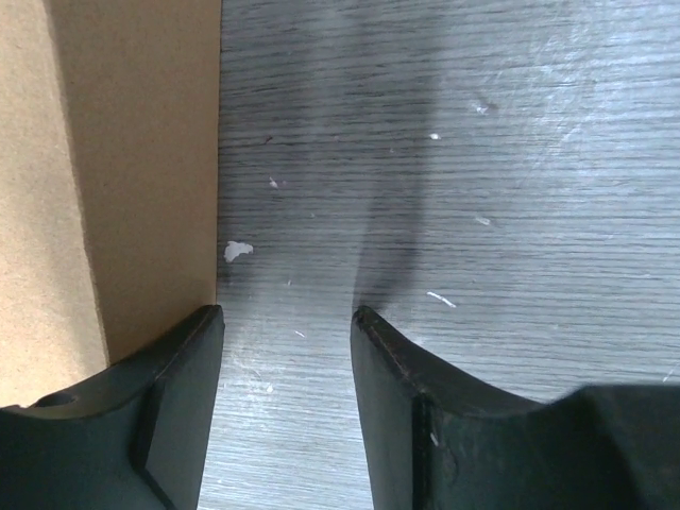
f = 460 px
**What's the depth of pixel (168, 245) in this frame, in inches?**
about 4.4 inches

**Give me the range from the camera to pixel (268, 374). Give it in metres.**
about 0.173 metres

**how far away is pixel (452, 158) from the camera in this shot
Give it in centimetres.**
about 12.1 centimetres

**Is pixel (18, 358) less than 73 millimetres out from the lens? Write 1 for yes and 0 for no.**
0

